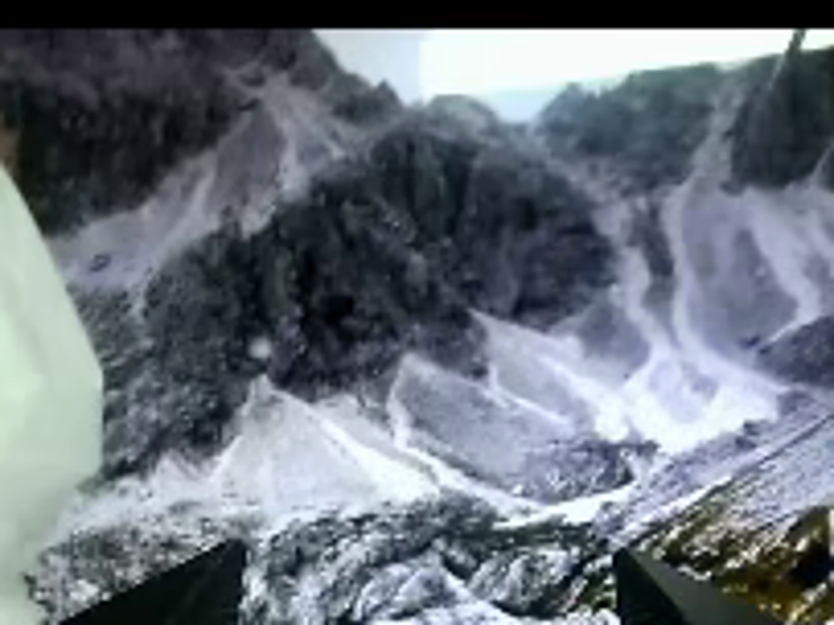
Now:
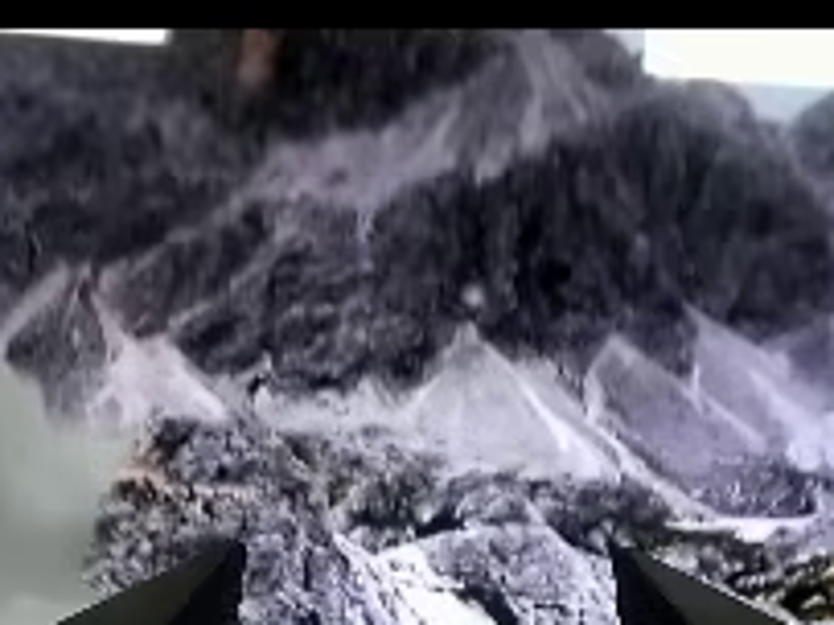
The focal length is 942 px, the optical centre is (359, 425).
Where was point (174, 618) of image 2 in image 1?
on the gripper
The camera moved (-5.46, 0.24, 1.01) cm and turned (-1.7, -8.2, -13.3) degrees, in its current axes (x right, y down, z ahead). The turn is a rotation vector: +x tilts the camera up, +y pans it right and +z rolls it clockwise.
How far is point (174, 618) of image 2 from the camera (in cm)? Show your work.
Match in image 1: it moves with the camera, so can't triangulate
Depth by eye ≈ 13.3 cm
